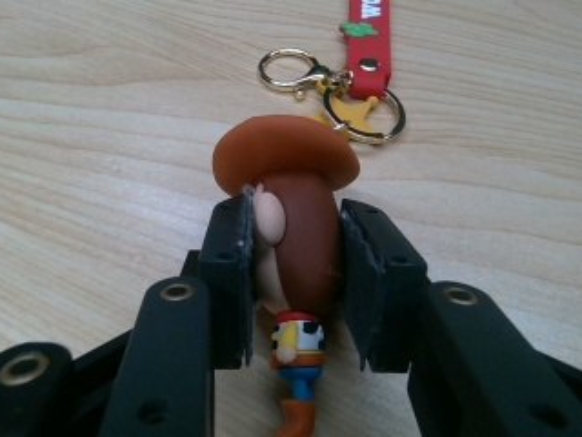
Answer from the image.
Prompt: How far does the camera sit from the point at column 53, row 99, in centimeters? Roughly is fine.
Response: I'd estimate 14cm.

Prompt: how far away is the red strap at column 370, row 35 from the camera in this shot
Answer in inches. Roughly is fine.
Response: Around 6in.

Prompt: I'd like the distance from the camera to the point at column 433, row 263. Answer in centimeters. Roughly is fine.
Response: Its depth is about 12cm.

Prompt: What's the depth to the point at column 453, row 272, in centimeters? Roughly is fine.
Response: Roughly 12cm from the viewpoint.

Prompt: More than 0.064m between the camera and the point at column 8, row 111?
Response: yes

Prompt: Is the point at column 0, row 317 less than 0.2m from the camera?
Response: yes

